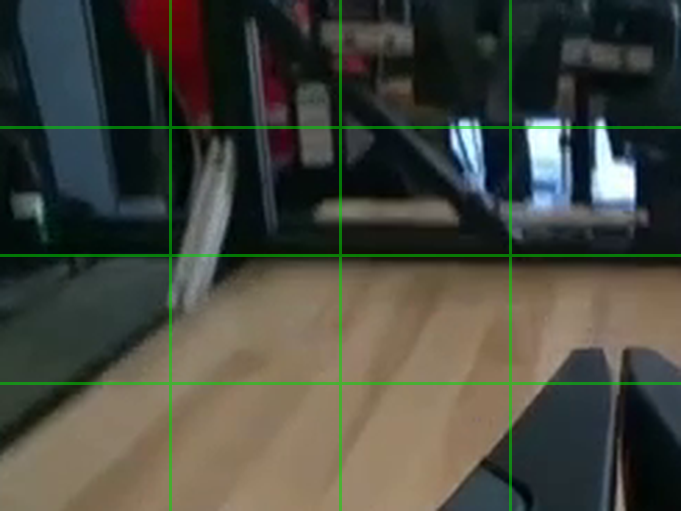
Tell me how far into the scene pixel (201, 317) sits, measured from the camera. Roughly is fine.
~71 cm
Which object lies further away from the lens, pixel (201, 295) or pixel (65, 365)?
pixel (201, 295)
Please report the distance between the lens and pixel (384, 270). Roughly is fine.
~77 cm
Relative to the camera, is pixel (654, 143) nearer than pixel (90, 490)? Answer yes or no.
no
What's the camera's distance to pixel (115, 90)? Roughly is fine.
~380 cm
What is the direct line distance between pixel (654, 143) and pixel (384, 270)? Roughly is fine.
~25 cm
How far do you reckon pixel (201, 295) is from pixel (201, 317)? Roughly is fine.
~4 cm
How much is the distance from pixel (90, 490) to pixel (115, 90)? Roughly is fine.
~347 cm
